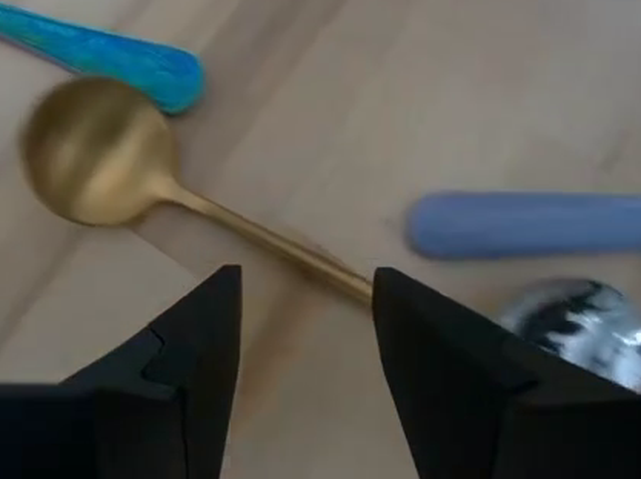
<question>To grab the gold spoon at x=106, y=163 from the side while staying clear of the lavender-handled spoon at x=575, y=224, approach from its left or right side, camera's view?</question>
<answer>Left.</answer>
<question>If the arm must stay on the far side of the gold spoon at x=106, y=163 from the lavender-handled spoon at x=575, y=224, which side of the gold spoon at x=106, y=163 should it be on, right or left?</question>
<answer>Left.</answer>
